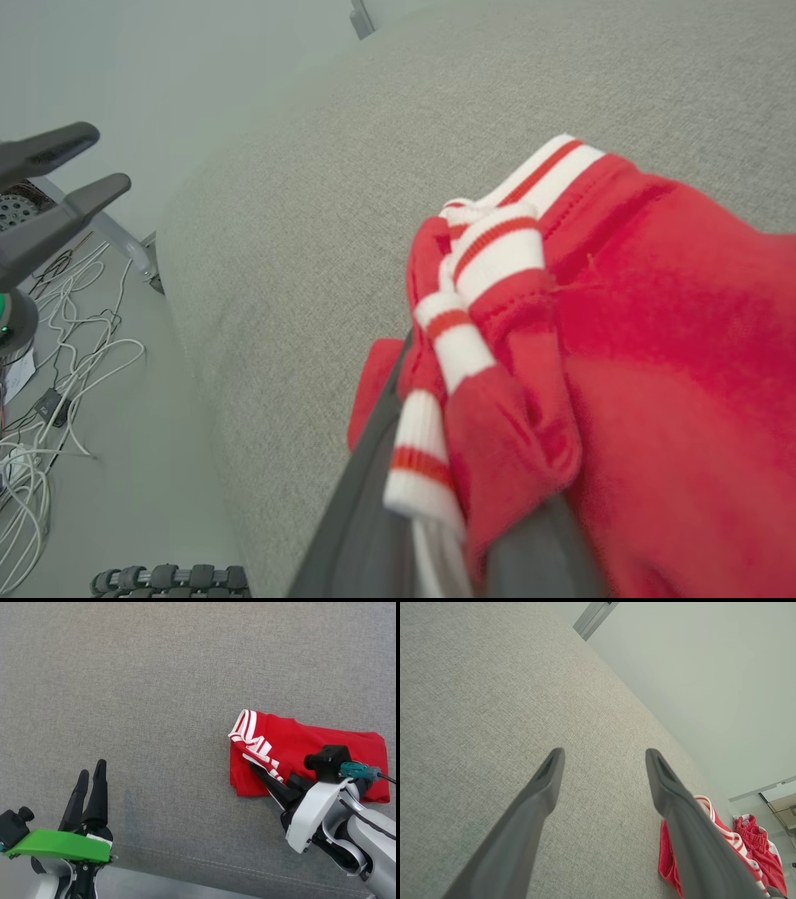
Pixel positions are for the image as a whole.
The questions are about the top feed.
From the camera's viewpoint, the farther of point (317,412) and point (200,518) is point (200,518).
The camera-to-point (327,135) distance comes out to 38.1 cm.
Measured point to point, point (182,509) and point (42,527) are 29.7 cm apart.
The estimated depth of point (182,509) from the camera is 56.1 cm.
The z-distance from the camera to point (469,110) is 28.0 cm.
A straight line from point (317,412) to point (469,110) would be 22.0 cm long.
